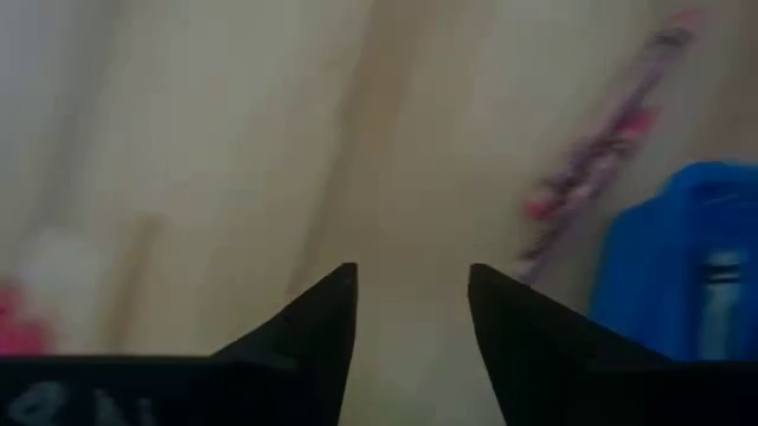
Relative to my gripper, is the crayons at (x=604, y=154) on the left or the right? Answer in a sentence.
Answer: Horizontally, the crayons at (x=604, y=154) are offset from the gripper to the right.
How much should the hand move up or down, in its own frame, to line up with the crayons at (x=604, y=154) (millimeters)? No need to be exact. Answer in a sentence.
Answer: In the wrist camera image, the vertical offset of the crayons at (x=604, y=154) from the gripper's pointing line is 30 millimeters up.
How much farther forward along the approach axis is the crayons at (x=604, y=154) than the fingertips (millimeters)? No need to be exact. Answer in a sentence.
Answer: Along where the gripper points, the separation between its tips and the crayons at (x=604, y=154) is 39 millimeters.
